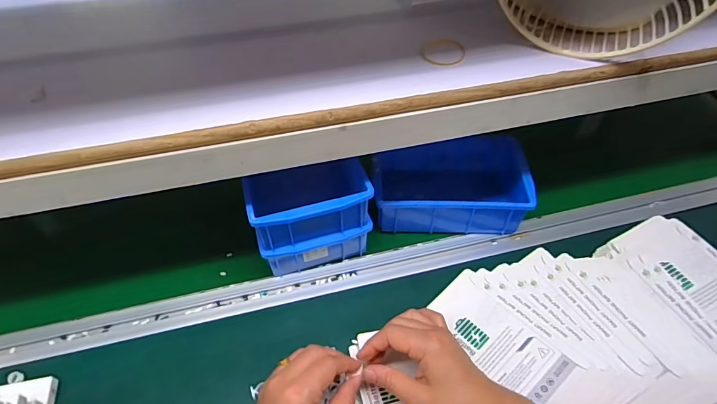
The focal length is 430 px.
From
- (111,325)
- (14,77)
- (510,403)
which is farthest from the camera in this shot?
(14,77)

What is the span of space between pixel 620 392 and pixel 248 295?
0.413 m

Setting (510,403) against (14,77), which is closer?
(510,403)

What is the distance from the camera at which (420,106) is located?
15.38 inches

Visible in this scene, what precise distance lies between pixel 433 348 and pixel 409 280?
0.522ft

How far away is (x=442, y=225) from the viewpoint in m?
0.556

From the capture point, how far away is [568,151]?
104.4 centimetres

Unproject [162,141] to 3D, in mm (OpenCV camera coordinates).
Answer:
(-157, -48, 350)

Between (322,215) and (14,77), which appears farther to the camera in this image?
(14,77)

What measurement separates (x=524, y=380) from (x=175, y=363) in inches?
14.54

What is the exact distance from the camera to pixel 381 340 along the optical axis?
1.258ft

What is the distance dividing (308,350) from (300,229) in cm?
13.7

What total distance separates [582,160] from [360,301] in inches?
30.09

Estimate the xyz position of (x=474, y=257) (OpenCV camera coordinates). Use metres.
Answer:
(0.144, 0.070, 0.525)

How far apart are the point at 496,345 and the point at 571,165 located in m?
0.741

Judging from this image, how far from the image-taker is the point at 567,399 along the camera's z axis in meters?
0.410

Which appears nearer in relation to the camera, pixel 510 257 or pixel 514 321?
pixel 514 321

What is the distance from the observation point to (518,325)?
457 millimetres

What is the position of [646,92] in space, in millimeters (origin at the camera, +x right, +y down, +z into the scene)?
(308, -116, 462)

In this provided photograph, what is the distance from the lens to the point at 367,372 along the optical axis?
381mm

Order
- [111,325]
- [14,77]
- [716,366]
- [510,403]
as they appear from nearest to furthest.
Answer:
[510,403], [716,366], [111,325], [14,77]

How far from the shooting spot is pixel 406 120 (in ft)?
1.317

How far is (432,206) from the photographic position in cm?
53.1
